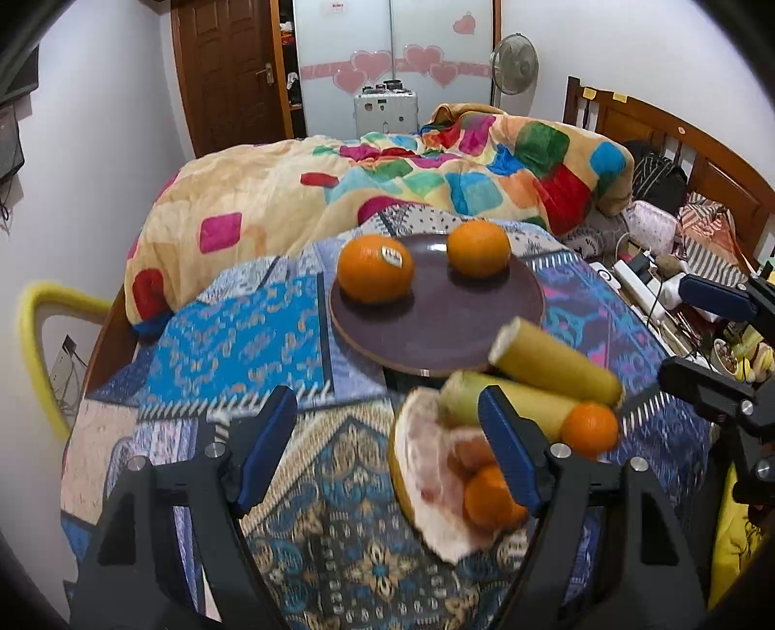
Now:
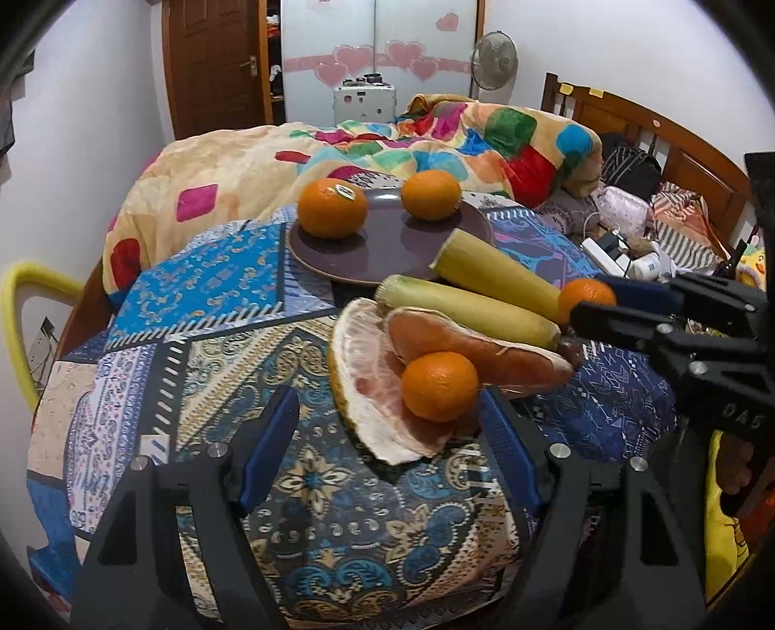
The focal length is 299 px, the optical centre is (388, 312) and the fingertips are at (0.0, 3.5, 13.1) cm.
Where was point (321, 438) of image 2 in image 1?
[386, 534]
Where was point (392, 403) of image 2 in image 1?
[454, 507]
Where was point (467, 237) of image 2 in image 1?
[529, 331]
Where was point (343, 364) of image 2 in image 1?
[408, 473]
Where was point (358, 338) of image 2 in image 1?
[420, 441]
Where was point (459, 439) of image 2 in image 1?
[510, 528]
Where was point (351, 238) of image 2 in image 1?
[399, 303]
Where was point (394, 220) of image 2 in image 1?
[439, 277]
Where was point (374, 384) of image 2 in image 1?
[438, 491]
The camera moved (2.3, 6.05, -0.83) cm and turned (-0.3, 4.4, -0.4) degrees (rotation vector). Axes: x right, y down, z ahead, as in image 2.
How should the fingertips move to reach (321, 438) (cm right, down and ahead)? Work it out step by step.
Same point in image 1: (386, 534)
Lens distortion: too large to triangulate
Estimated depth ≈ 14.8 cm
Right of the camera ≈ -3.6 cm
Down from the camera ≈ 6.8 cm
From the fingertips = (right, down, depth) − fingertips = (-3.6, 6.8, 14.8) − (0.0, 3.5, 13.1) = (-3.6, 3.3, 1.7) cm
Between the fingers? no
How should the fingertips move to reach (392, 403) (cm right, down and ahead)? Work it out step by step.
Same point in image 1: (454, 507)
Lens distortion: too large to triangulate
Estimated depth ≈ 14.6 cm
Right of the camera ≈ 0.2 cm
Down from the camera ≈ 4.6 cm
From the fingertips = (right, down, depth) − fingertips = (0.2, 4.6, 14.6) − (0.0, 3.5, 13.1) = (0.2, 1.1, 1.5) cm
Between the fingers? maybe
